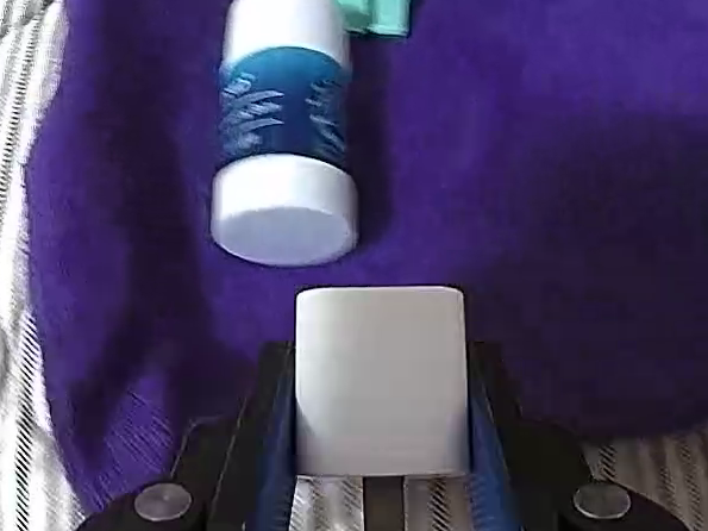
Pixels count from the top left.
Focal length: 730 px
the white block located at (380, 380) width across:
25 mm
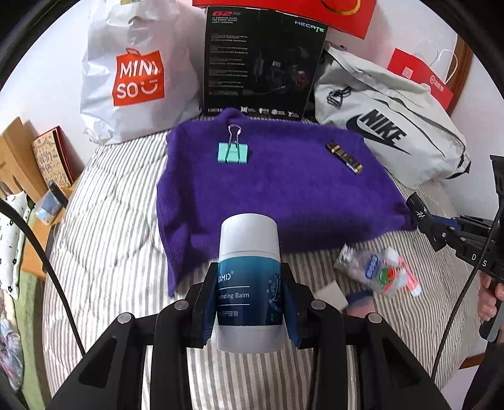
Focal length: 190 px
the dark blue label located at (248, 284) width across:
32 mm
